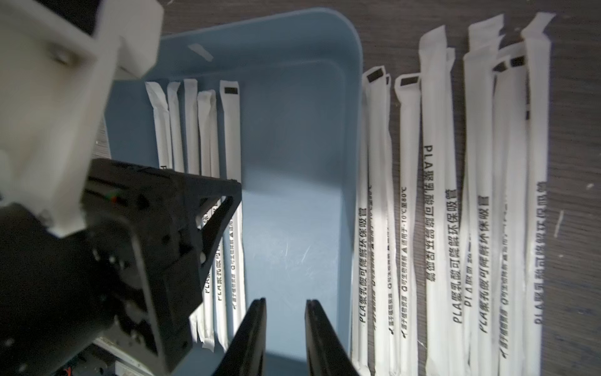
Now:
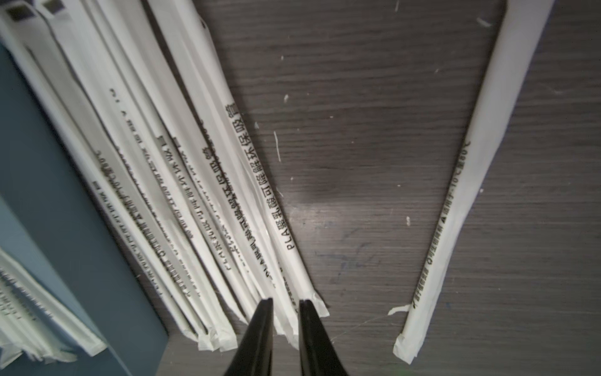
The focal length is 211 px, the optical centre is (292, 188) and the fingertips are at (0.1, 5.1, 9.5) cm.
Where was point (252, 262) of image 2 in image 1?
[494, 324]
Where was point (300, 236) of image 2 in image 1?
[546, 314]
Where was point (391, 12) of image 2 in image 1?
out of view
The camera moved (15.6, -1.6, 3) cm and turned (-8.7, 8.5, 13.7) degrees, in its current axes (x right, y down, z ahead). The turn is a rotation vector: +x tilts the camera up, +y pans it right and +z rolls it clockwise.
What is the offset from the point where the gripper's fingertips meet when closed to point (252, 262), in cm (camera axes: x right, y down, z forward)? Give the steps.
In image 1: (494, 324)
Lens distortion: small
With the camera's turn undone = (494, 324) rotated by (8.7, -8.5, -13.7) degrees = (449, 232)
Disparity in x = 449 - 252 = 197 px
Pixels from centre = 449 - 292 = 157 px
Depth = (focal length * move right - pixels from centre * move ahead) / disparity = (211 * 15.6 - 157 * 3) / 197 = (3291.6 - 471) / 197 = 2820.6 / 197 = 14.3 cm
Right of the camera ~ -2.7 cm
Down from the camera ~ 4.7 cm
From the fingertips = (right, down, depth) - fingertips = (-2.7, 4.7, 14.3) - (0.1, 5.1, 9.5) = (-2.8, -0.4, 4.8) cm
Between the fingers? no
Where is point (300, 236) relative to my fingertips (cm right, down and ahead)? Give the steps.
In image 1: (546, 314)
Lens distortion: small
With the camera's turn undone = (546, 314) rotated by (8.7, -8.5, -13.7) degrees = (485, 213)
Disparity in x = 485 - 300 = 185 px
Pixels from centre = 485 - 292 = 193 px
Depth = (focal length * move right - pixels from centre * move ahead) / disparity = (211 * 15.6 - 193 * 3) / 185 = (3291.6 - 579) / 185 = 2712.6 / 185 = 14.7 cm
Right of the camera ~ 0.6 cm
Down from the camera ~ 3.1 cm
From the fingertips = (right, down, depth) - fingertips = (0.6, 3.1, 14.7) - (0.1, 5.1, 9.5) = (0.5, -2.0, 5.2) cm
Between the fingers? no
